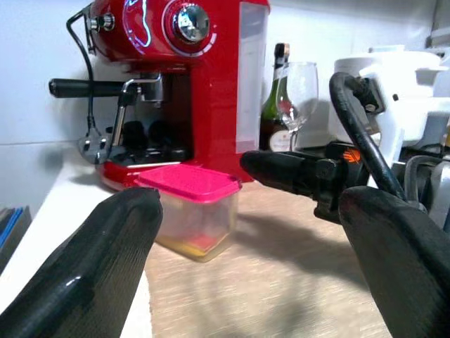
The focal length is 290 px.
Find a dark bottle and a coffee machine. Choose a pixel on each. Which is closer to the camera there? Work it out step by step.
Dark bottle: at (274, 134), depth ≈ 59.3 cm
Coffee machine: at (194, 52), depth ≈ 38.7 cm
Depths: 38.7 < 59.3
Closer: coffee machine
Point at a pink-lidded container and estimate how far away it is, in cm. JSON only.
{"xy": [199, 196], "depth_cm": 24.5}
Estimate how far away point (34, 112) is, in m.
0.509
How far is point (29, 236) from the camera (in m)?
0.304
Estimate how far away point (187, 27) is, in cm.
36.5
